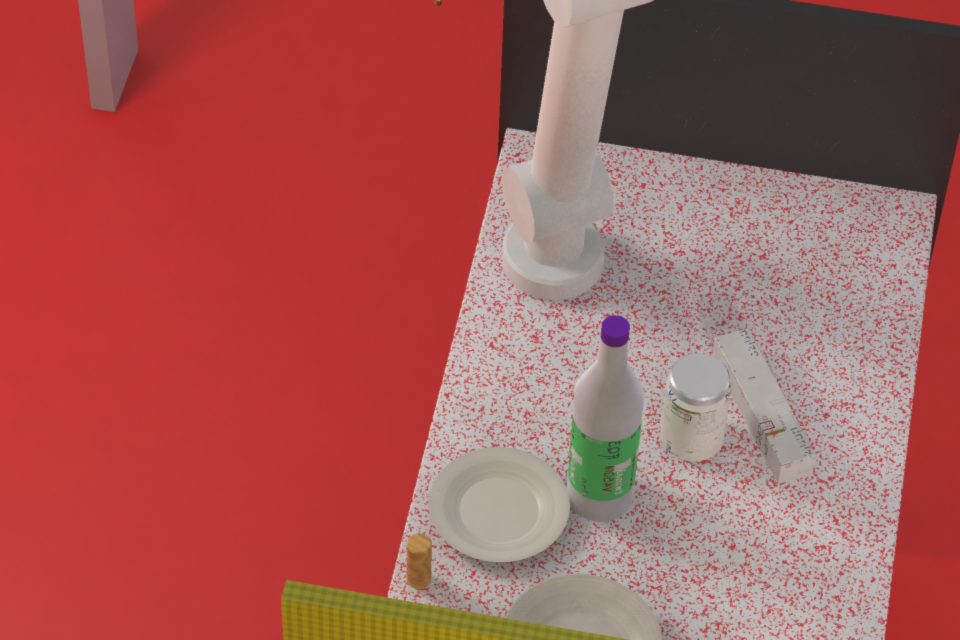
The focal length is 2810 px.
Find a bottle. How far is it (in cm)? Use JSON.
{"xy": [606, 429], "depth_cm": 302.3}
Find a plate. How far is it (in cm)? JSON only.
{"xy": [499, 504], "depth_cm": 316.2}
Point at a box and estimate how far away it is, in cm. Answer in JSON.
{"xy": [764, 407], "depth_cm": 321.6}
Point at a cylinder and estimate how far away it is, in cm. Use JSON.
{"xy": [419, 560], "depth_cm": 304.8}
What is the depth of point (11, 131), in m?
4.558
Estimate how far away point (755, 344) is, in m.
3.274
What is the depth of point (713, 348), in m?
3.295
